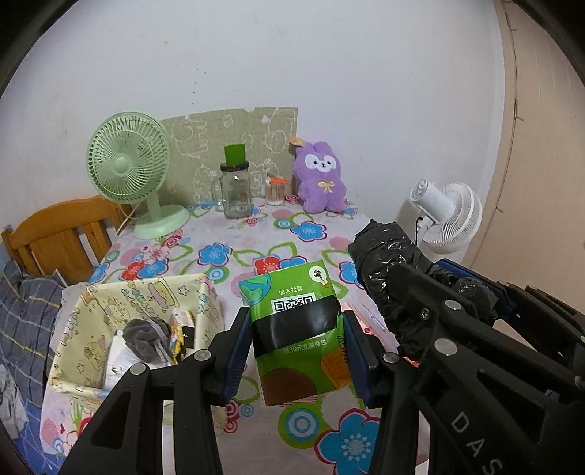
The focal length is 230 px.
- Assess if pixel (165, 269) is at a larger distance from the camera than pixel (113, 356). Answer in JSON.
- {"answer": true}
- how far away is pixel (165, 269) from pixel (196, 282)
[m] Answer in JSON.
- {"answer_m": 0.210}
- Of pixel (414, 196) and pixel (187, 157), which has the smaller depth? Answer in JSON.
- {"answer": "pixel (187, 157)"}
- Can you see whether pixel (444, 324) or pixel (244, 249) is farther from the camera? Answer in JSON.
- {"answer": "pixel (244, 249)"}
